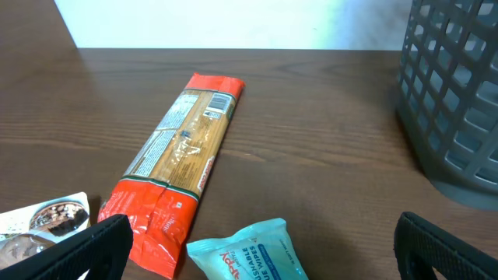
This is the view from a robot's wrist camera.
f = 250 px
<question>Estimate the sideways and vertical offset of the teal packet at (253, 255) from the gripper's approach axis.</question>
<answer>Right 0.003 metres / down 0.081 metres</answer>
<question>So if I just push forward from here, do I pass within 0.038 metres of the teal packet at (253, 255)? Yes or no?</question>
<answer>No</answer>
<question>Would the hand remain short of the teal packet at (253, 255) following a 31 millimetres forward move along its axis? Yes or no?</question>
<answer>Yes</answer>
